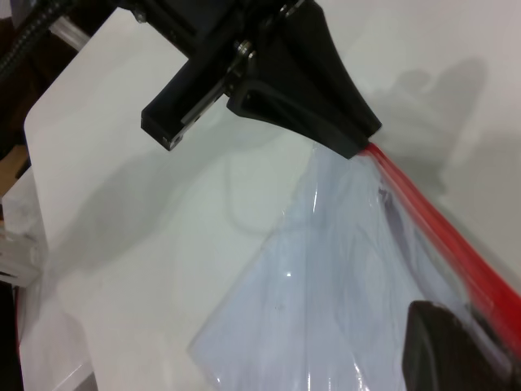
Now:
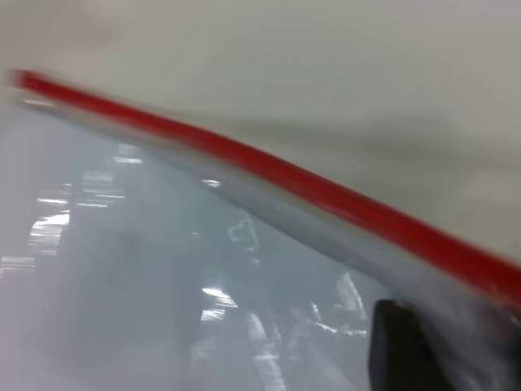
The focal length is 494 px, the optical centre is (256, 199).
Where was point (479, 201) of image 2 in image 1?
out of view
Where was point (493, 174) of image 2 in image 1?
out of view
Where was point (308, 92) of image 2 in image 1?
out of view
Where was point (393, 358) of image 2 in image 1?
on the gripper
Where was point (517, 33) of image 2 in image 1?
out of view
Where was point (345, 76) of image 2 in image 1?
out of view
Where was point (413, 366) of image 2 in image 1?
on the gripper
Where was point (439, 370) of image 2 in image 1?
on the gripper
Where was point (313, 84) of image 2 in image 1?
out of view
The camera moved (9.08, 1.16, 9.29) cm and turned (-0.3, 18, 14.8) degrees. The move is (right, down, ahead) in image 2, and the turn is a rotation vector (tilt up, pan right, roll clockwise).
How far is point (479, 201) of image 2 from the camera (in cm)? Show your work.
Same point in image 1: out of view, so can't triangulate
Depth by eye ≈ 17.7 cm
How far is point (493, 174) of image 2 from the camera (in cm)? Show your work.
Same point in image 1: out of view, so can't triangulate
Depth by eye ≈ 17.8 cm
